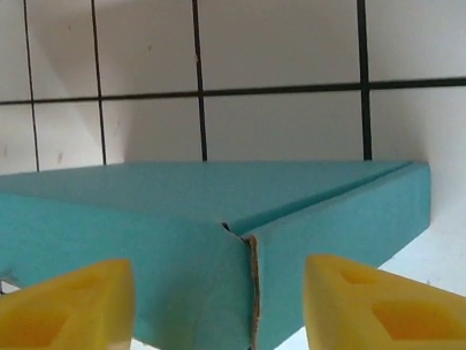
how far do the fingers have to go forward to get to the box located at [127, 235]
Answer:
0.9 in
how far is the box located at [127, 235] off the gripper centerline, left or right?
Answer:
left 0.9 in
